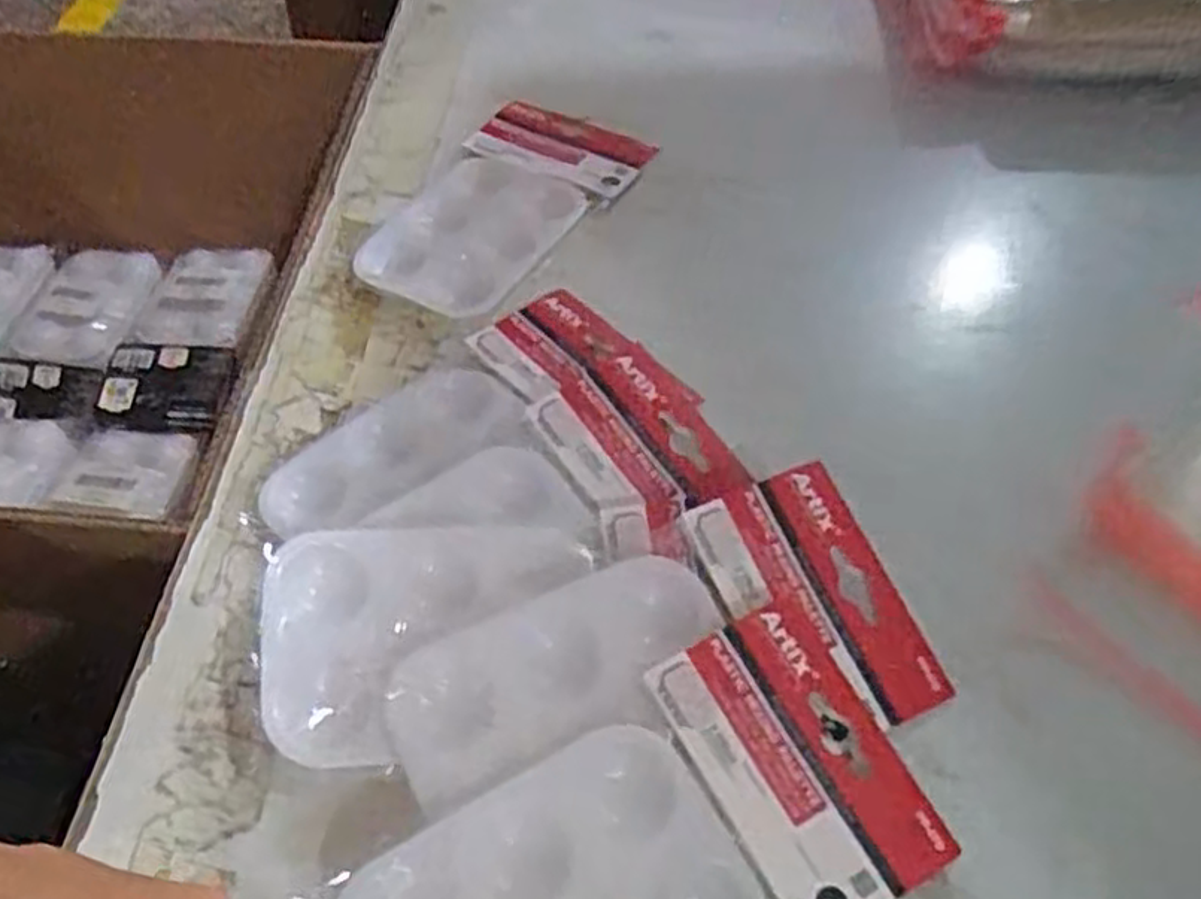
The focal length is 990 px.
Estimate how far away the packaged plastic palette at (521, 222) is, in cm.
55.7
